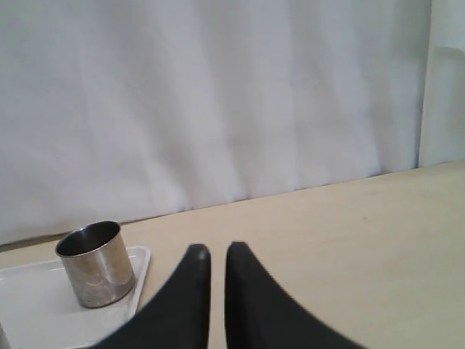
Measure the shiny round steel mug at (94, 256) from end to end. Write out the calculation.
Physical span ≈ 10.9 cm
Edges: (83, 228), (113, 302)
Apparent span = √((113 − 83)² + (302 − 228)²) = 80 px
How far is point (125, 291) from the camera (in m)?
0.528
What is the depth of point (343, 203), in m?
0.659
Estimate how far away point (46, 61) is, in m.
0.621
